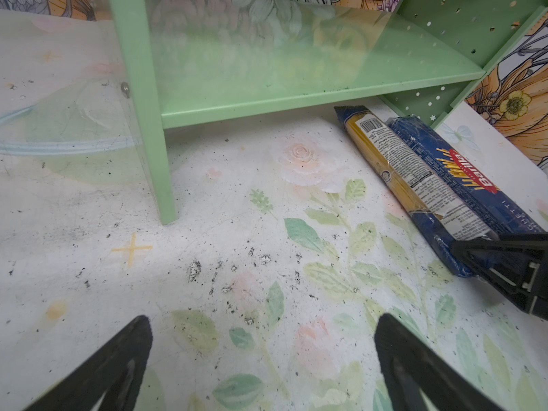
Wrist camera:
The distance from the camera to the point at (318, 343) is 21.1 centimetres.
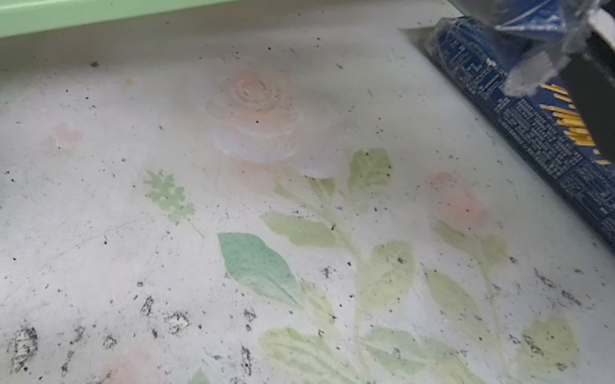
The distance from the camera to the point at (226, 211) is 28.0 centimetres.
